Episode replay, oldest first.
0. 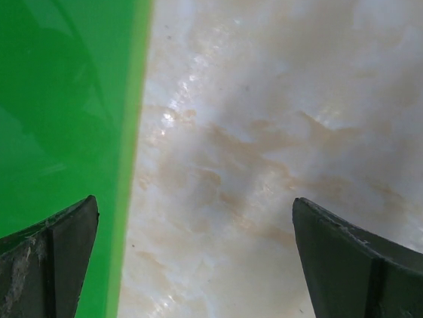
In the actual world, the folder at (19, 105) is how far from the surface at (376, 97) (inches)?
8.8 inches
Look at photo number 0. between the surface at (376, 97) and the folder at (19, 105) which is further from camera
the folder at (19, 105)
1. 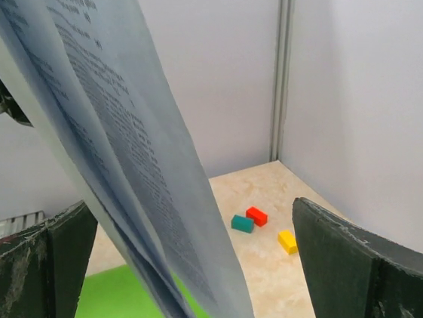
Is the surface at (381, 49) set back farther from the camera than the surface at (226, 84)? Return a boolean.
false
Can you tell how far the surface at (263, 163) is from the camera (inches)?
43.8 inches
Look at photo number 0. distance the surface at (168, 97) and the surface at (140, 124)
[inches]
1.0 inches
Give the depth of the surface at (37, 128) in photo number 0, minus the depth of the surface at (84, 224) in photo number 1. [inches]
3.6 inches
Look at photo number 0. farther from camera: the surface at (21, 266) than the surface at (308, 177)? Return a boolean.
false
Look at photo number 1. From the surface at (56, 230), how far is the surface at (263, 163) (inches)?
40.6 inches
